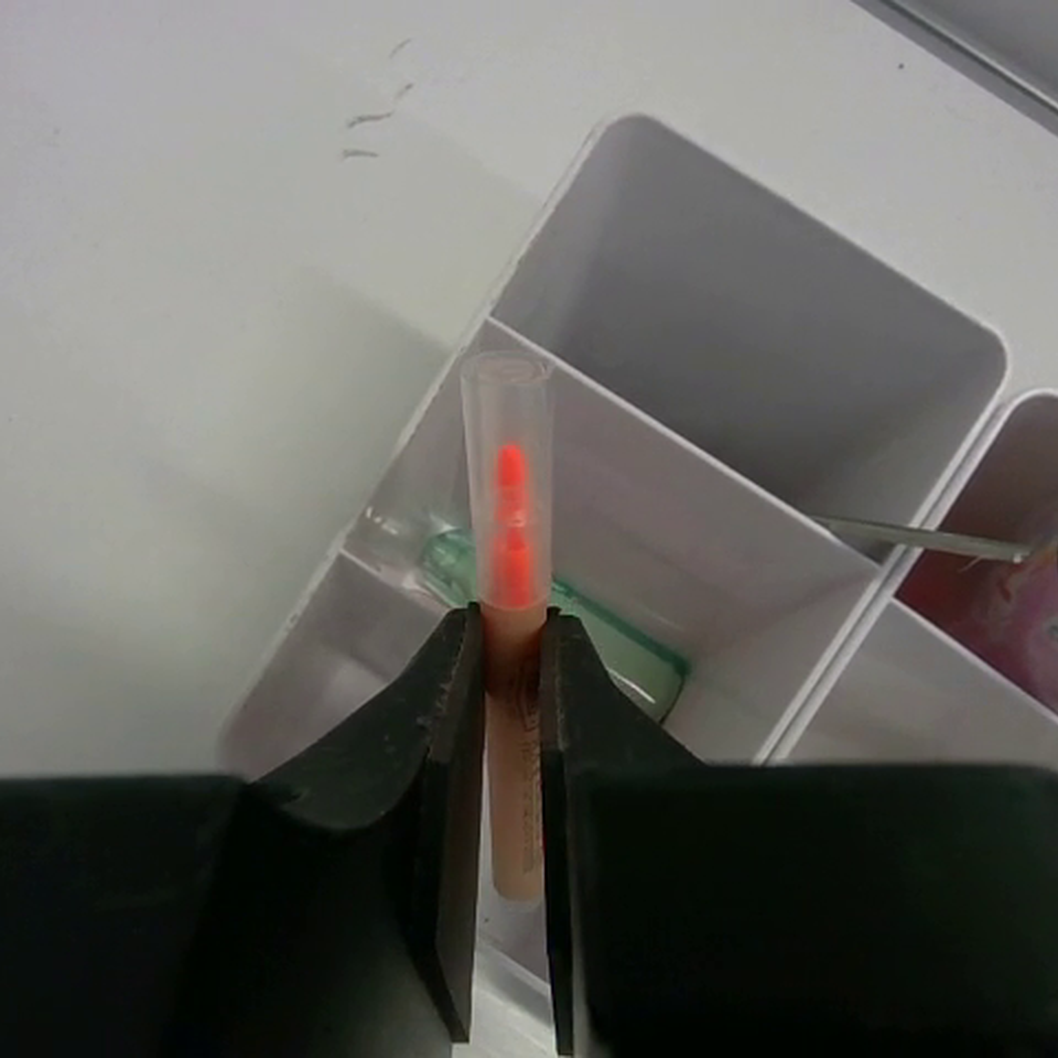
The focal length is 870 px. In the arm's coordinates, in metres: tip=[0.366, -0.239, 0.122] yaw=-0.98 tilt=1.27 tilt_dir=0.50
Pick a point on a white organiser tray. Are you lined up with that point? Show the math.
White organiser tray: pixel (754, 375)
Where the gripper would land if lowered straight down: (516, 637)
Gap right in the picture ≈ 0.065 m
Gap up in the picture ≈ 0.076 m
Picture right, in the arm's axes = (cos(yaw), sin(yaw)) = (cos(-0.98), sin(-0.98)) = (0.557, -0.830)
Picture up, in the arm's axes = (-sin(yaw), cos(yaw)) = (0.830, 0.557)
Move = gap right × picture right + gap up × picture up = 0.065 × (0.557, -0.830) + 0.076 × (0.830, 0.557) = (0.099, -0.012) m
Goal = tip + move = (0.366, -0.239) + (0.099, -0.012) = (0.465, -0.251) m
Length of the move = √(0.099² + (-0.012)²) = 0.100 m
Lined up (within 0.02 m)? 0.100 ≥ 0.02, so no
